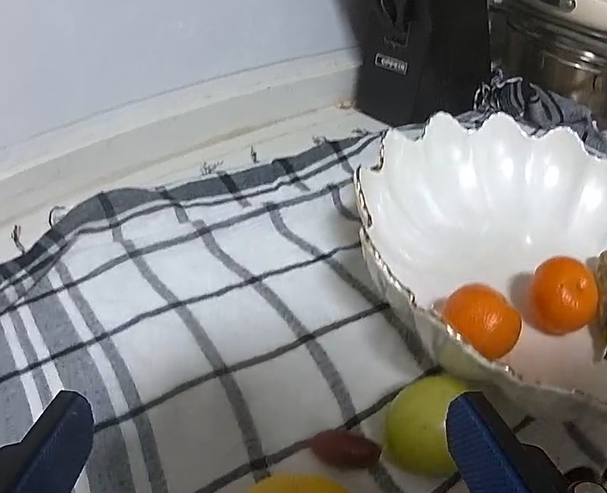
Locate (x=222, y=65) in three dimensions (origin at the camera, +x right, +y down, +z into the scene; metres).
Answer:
(-0.079, -0.184, 0.452)

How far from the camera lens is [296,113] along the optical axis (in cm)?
52.1

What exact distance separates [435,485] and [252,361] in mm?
124

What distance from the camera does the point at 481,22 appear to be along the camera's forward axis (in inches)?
18.45

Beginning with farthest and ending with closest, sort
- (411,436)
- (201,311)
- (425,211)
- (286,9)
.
(286,9)
(425,211)
(201,311)
(411,436)

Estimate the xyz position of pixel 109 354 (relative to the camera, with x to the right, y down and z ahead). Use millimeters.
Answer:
(-118, 66, 268)

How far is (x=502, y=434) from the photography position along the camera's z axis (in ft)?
0.295

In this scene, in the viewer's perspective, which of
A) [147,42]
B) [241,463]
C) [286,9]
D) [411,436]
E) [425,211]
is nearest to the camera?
[411,436]

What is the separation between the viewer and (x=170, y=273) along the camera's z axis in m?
0.323

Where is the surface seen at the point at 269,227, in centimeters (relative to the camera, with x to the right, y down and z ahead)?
(-2.6, -1.5, 36.2)

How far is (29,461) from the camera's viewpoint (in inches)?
2.84

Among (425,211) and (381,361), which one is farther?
(425,211)

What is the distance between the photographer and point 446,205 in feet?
1.177

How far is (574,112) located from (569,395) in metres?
0.464

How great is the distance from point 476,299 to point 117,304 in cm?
22.5

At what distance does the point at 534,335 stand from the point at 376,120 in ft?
1.060

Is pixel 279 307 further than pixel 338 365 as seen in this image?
Yes

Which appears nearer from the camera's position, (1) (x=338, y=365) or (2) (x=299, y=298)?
(1) (x=338, y=365)

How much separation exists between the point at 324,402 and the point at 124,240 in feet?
0.652

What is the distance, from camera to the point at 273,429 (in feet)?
0.768

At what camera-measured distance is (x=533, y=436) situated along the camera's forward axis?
22.6 centimetres

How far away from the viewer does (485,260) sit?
329 mm

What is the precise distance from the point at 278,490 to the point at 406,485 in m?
0.080
